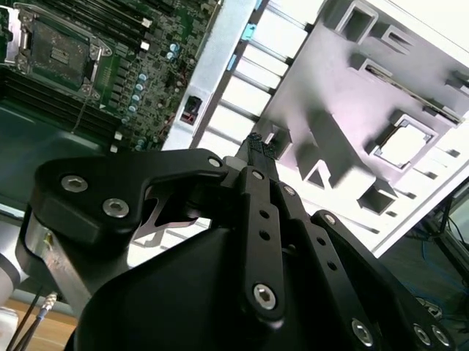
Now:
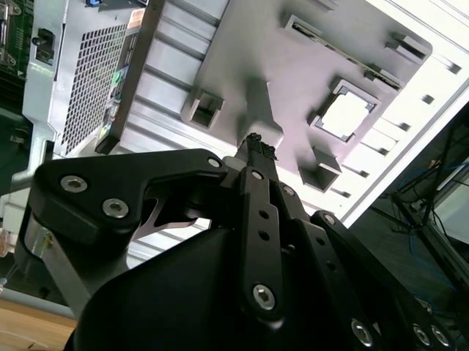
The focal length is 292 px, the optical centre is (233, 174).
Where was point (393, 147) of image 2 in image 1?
[442, 172]
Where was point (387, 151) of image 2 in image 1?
[436, 176]
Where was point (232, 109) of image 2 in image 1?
[296, 138]
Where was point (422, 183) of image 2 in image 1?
hidden
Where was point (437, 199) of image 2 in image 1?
[452, 205]
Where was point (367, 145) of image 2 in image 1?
[418, 171]
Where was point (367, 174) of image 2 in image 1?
[414, 196]
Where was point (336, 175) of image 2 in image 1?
[392, 200]
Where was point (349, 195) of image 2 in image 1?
[395, 215]
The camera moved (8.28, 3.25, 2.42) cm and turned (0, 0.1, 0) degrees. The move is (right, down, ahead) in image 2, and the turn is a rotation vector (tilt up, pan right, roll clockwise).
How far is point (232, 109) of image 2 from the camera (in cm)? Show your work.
Match in image 1: (296, 138)
Lens distortion: small
With the camera's turn undone = (296, 138) rotated by (0, -0.1, 0) degrees = (295, 138)
Parallax in x = 295 − 232 = 63 px
Pixels from centre = 295 − 233 = 62 px
Depth = (focal length × move right − pixels from centre × move ahead) ÷ parallax = (292 × 8.28 − 62 × 2.42) ÷ 63 = (2417.76 − 150.04) ÷ 63 = 2267.72 ÷ 63 = 36.0 cm
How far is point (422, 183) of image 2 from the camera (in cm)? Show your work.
Match in image 1: hidden, so can't triangulate
Depth ≈ 130.0 cm
